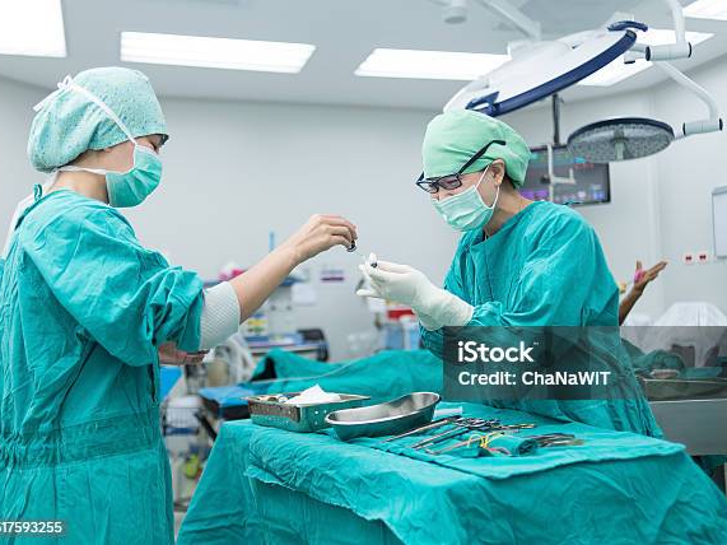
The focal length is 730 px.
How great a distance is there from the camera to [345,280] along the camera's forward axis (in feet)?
22.9

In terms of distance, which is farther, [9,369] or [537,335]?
[537,335]

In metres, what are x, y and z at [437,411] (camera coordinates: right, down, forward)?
(0.20, 0.38, 2.00)

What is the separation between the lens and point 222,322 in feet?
4.78

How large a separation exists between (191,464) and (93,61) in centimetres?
302

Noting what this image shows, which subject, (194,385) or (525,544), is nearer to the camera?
(525,544)

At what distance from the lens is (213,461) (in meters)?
2.10

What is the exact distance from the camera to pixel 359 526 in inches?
56.5

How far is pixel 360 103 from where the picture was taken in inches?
274

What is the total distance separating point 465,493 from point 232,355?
460 cm

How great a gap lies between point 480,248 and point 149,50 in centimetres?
409

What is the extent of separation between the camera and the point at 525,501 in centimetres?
128

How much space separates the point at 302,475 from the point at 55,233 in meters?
0.72

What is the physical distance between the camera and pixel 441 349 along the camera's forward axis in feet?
6.23

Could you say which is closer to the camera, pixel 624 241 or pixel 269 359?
pixel 269 359

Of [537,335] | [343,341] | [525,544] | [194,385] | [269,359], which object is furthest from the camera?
[343,341]

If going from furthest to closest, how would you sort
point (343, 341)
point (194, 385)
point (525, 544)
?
point (343, 341) → point (194, 385) → point (525, 544)

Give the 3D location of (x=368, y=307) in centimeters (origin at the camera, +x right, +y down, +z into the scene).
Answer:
(5, 34, 698)

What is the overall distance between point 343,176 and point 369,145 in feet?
1.38

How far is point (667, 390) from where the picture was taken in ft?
9.72

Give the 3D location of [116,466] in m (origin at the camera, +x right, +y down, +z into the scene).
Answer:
(-0.49, 0.38, 1.44)

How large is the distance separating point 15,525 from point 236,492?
0.75 meters

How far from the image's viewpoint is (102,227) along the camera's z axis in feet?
4.63
